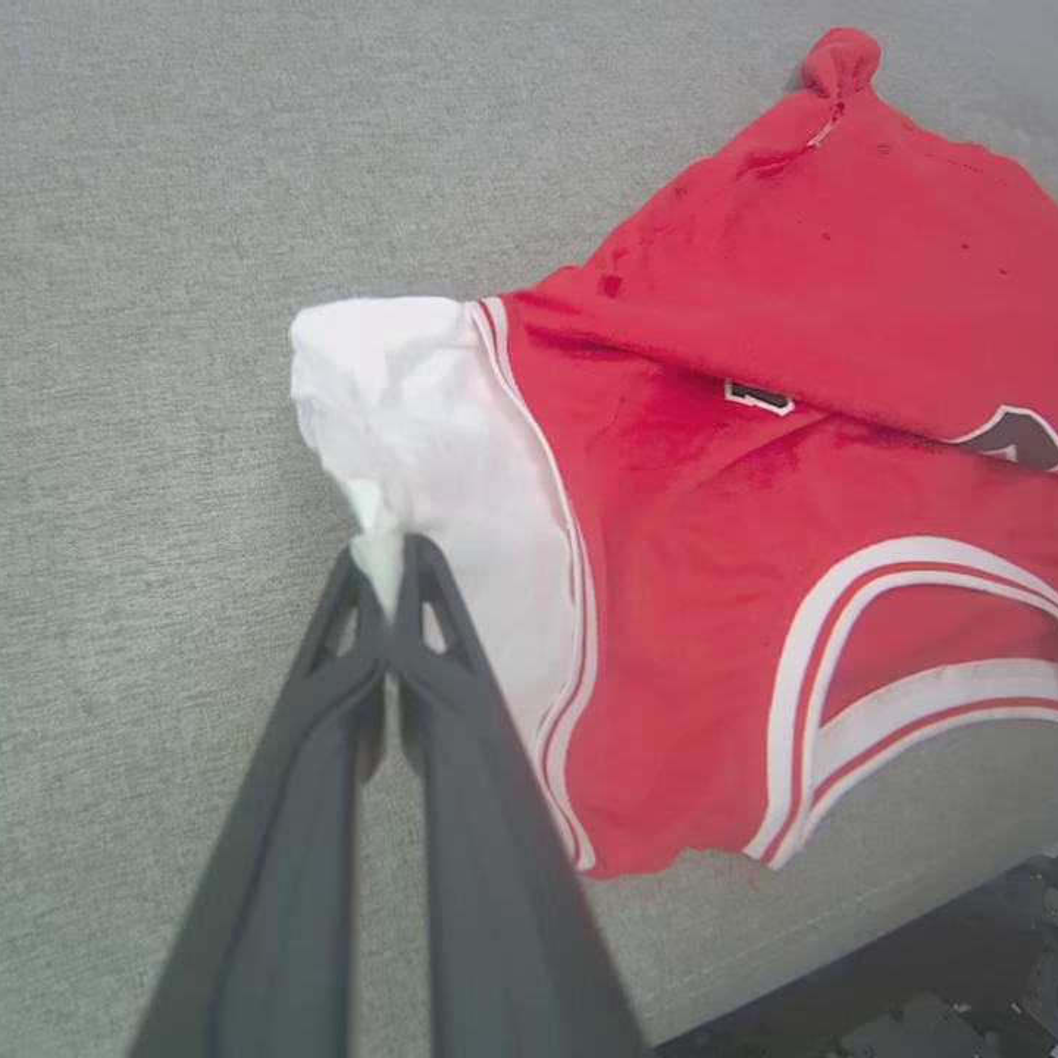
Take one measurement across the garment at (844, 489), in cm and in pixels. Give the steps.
Physical size ≈ 22.6 cm
Edges: (679, 177), (968, 722)
Apparent size = √((968 - 679)² + (722 - 177)²) = 617 px
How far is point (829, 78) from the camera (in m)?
0.325
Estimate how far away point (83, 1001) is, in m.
0.168
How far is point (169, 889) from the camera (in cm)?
17.8
